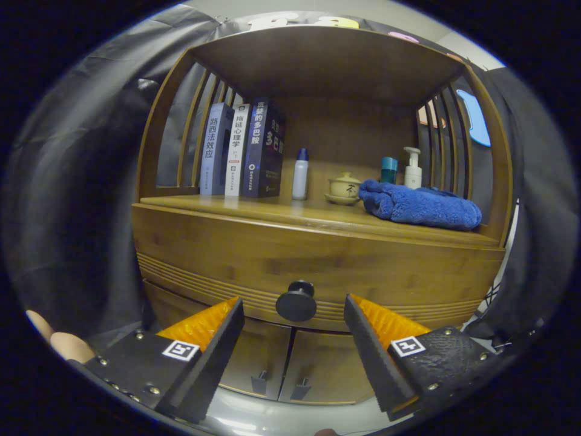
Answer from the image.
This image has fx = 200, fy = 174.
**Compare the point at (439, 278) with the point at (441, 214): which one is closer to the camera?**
point at (439, 278)

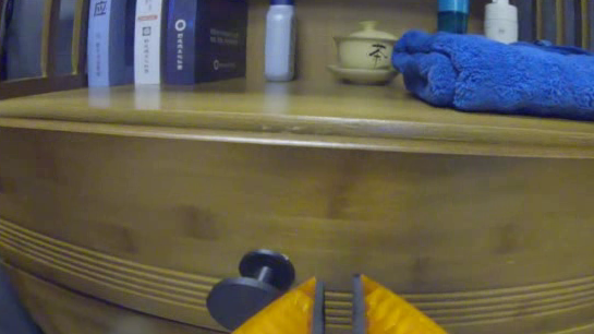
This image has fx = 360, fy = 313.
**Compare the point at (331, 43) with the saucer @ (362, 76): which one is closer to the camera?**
saucer @ (362, 76)

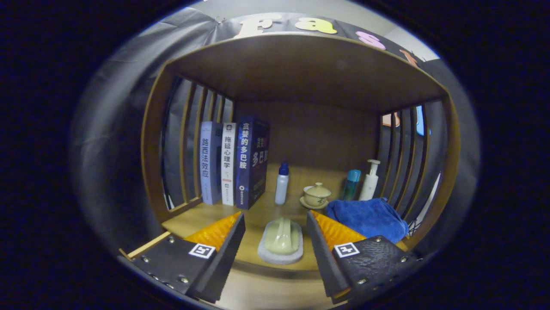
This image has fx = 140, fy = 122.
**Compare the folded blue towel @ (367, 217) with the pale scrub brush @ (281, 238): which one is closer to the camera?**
pale scrub brush

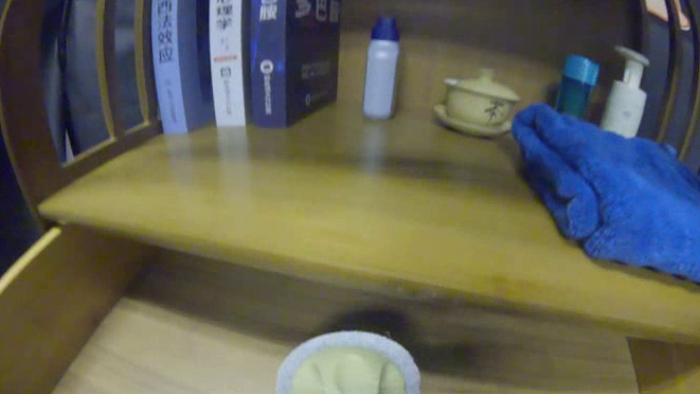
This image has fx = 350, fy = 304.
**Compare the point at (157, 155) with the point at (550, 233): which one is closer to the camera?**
point at (550, 233)

